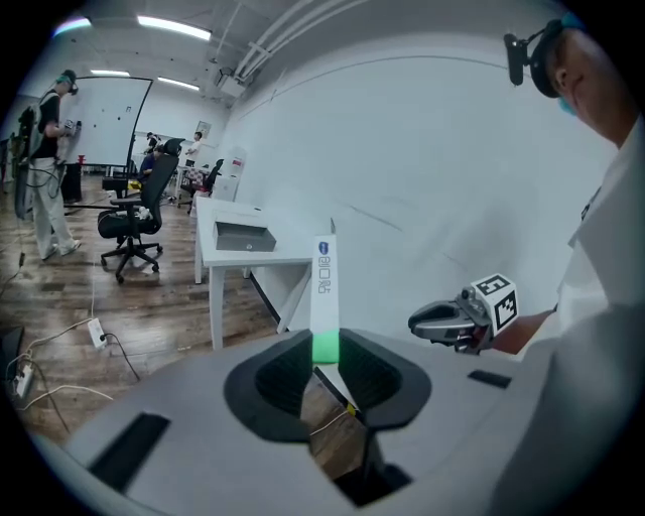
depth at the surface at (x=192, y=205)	2060 mm
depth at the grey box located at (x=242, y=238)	519 mm
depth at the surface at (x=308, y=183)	953 mm
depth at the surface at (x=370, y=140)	658 mm
